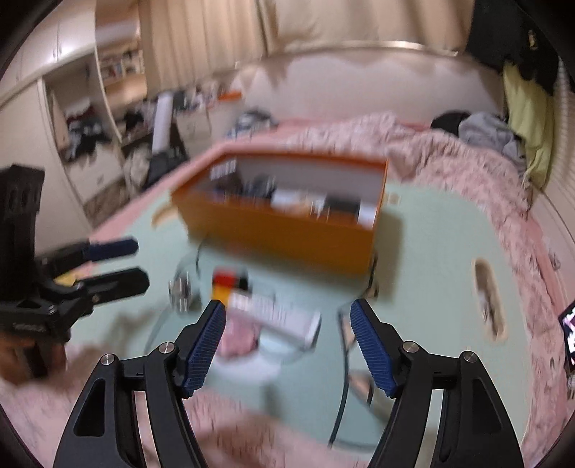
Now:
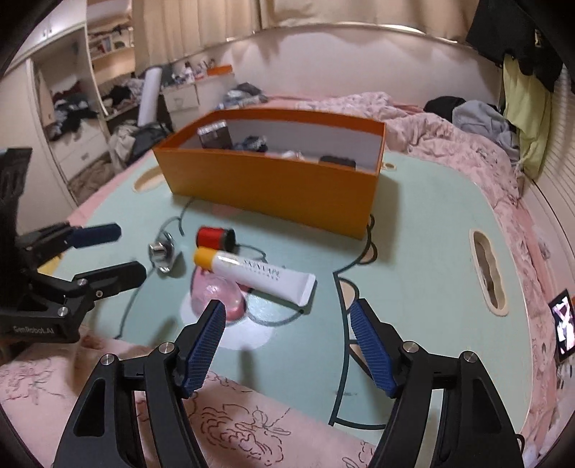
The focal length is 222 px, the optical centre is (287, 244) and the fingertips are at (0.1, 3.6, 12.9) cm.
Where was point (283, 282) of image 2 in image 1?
[291, 320]
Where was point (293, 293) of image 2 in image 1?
[300, 330]
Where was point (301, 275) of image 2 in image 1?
[307, 314]
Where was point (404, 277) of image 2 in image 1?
[404, 310]
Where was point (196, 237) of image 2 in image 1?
[212, 277]
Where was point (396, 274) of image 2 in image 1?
[397, 308]
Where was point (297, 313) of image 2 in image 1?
[303, 351]
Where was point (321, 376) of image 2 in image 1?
[323, 403]
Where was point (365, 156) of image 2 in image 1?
[368, 193]
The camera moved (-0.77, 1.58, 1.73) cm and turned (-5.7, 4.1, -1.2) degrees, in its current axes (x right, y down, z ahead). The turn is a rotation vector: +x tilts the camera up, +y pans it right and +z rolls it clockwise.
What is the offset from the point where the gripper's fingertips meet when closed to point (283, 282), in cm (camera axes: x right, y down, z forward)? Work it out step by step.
Same point in image 1: (291, 320)
Lens distortion: too large to triangulate
Depth: about 15.1 cm
Right of the camera = (x - centre x) * depth / focal length = (283 - 287) * 15.1 / 222 = -0.3 cm
Down from the camera = (y - centre y) * depth / focal length = (282 - 244) * 15.1 / 222 = 2.6 cm
Offset = (right, down, depth) - fingertips = (-0.3, 2.6, 15.1) - (0.1, 3.6, 12.9) = (-0.4, -1.0, 2.2) cm
Between the fingers? no
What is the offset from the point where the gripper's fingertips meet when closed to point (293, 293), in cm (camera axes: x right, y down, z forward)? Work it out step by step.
Same point in image 1: (300, 330)
Lens distortion: too large to triangulate
Depth: about 14.8 cm
Right of the camera = (x - centre x) * depth / focal length = (293 - 287) * 14.8 / 222 = 0.4 cm
Down from the camera = (y - centre y) * depth / focal length = (293 - 244) * 14.8 / 222 = 3.3 cm
Offset = (right, down, depth) - fingertips = (0.4, 3.3, 14.8) - (0.1, 3.6, 12.9) = (0.3, -0.3, 1.9) cm
Between the fingers? no
